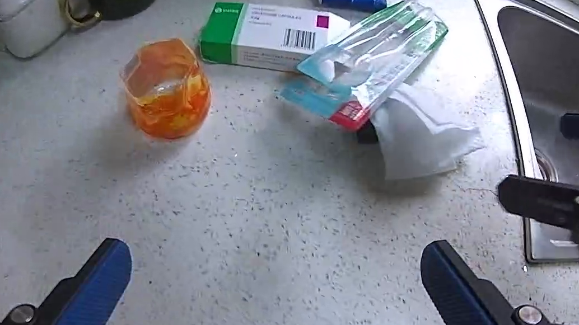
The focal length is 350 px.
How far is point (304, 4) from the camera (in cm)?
34.4
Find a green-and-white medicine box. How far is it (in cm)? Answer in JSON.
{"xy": [269, 37], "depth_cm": 28.1}
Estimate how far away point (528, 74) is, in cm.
48.0
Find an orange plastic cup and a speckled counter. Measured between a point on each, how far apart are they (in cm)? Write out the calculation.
Orange plastic cup: at (168, 90), depth: about 22.0 cm
Speckled counter: at (241, 241), depth: about 22.5 cm
Gap across the image: about 11.1 cm
Depth gap = 22.5 - 22.0 = 0.5 cm
Distance = sqrt(gap across the image^2 + depth gap^2) = sqrt(11.1^2 + 0.5^2) = 11.1 cm
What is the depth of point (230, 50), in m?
0.283
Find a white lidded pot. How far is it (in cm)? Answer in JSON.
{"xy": [31, 17], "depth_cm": 26.7}
